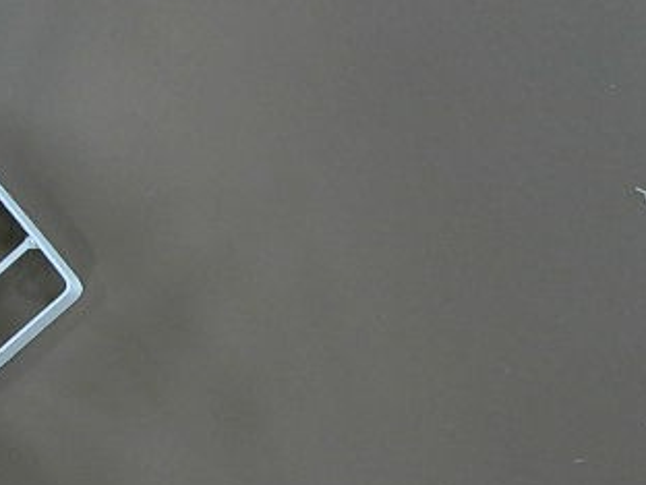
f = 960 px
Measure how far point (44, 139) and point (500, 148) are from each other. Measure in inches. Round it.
About 7 in, straight-line.
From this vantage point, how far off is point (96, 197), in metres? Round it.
About 0.40 m from the camera.
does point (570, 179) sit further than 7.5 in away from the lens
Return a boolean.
True
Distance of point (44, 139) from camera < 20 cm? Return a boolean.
False
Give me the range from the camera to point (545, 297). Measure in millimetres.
Approximately 370 mm.
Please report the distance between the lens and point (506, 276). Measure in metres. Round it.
About 0.37 m from the camera.
